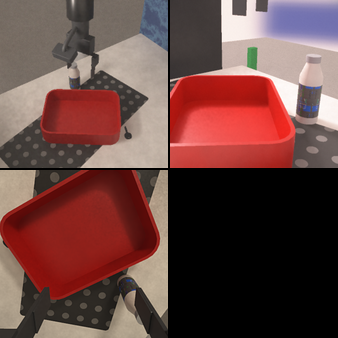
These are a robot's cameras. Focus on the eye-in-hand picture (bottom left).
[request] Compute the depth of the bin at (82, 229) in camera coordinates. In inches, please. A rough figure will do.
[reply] approx. 14 inches
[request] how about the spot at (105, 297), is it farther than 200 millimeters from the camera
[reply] yes
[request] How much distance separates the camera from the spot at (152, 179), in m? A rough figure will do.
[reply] approx. 0.31 meters
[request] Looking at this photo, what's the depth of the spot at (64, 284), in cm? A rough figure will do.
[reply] approx. 38 centimeters
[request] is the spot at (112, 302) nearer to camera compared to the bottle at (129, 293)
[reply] no
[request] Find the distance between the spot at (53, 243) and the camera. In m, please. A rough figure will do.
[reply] approx. 0.36 meters
